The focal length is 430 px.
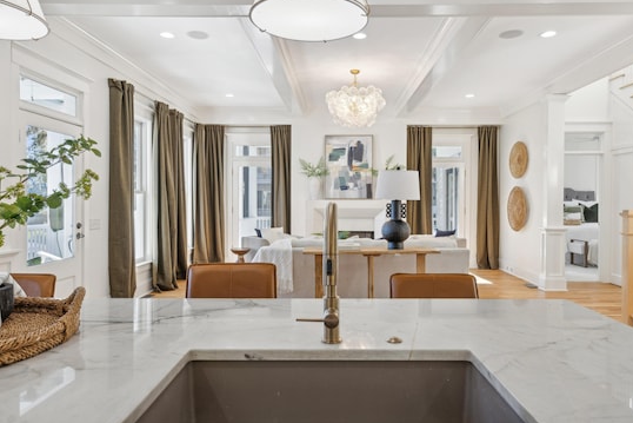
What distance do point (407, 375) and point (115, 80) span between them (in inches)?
180

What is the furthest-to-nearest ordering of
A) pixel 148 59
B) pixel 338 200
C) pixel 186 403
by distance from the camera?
1. pixel 338 200
2. pixel 148 59
3. pixel 186 403

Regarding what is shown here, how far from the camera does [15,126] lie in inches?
131

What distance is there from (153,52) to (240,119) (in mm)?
2885

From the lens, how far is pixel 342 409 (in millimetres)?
1012

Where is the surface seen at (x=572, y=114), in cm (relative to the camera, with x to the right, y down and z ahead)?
(371, -140, 613)

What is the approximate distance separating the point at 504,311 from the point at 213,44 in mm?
3891

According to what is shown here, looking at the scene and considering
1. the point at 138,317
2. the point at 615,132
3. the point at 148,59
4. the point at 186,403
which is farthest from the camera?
the point at 615,132

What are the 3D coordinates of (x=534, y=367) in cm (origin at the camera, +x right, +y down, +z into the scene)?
(47, 33, 92)

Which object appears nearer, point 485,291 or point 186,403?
point 186,403

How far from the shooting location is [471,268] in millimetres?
7475

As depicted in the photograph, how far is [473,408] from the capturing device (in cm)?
96

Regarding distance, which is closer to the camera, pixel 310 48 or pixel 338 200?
pixel 310 48

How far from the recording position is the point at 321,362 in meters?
1.03

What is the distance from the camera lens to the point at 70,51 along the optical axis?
12.7ft

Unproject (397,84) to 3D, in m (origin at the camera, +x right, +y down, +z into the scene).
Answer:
(1.08, -1.69, 5.70)

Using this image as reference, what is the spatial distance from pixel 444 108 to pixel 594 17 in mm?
3773

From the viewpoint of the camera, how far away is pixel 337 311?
1070mm

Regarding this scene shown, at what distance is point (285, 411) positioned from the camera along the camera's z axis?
1.01m

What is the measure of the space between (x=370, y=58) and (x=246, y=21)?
169cm

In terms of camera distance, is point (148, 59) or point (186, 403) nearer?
point (186, 403)

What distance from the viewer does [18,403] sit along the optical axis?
2.52ft

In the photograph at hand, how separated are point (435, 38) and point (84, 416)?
4.17m
